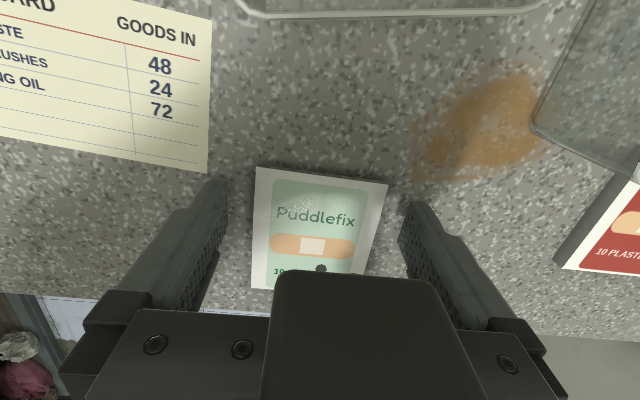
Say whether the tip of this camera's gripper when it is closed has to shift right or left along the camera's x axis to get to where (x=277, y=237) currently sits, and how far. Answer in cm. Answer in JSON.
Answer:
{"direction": "left", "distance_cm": 2.5}

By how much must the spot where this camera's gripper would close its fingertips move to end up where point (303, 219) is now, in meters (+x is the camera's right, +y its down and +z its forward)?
(-0.009, 0.005, 0.015)

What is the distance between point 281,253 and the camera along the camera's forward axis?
0.185 meters

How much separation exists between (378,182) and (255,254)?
8.9 centimetres

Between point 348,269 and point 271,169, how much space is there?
3.32 inches

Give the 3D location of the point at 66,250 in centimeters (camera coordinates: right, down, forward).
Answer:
(-16.6, 3.3, 19.2)

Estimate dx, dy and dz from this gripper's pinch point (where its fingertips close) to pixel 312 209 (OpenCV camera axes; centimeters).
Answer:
(-0.3, -0.1, 1.1)

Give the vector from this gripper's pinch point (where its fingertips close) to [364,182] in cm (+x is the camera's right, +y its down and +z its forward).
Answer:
(2.6, -1.7, 0.5)

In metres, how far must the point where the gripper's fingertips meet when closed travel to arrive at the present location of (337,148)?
0.037

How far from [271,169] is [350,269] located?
85mm

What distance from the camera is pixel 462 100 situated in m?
0.149

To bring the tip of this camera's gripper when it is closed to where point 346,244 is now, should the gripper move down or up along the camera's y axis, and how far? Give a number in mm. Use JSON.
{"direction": "down", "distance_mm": 21}

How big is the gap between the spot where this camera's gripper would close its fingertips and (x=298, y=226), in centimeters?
2.3

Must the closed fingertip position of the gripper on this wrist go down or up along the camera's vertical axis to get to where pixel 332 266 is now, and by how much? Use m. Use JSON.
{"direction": "down", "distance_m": 0.037}

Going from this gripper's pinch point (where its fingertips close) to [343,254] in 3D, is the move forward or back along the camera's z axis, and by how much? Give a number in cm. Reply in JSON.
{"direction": "forward", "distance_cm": 2.9}

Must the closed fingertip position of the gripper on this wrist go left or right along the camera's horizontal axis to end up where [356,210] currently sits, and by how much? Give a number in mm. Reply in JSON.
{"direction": "right", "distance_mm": 22}

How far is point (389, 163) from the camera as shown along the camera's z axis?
0.166 meters

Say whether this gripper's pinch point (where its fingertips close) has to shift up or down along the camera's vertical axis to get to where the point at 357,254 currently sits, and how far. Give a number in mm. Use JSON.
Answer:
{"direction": "down", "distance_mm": 28}

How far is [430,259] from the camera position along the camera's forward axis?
0.126 meters

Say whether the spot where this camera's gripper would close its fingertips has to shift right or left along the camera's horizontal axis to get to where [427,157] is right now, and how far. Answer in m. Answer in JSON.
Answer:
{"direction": "right", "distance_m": 0.061}
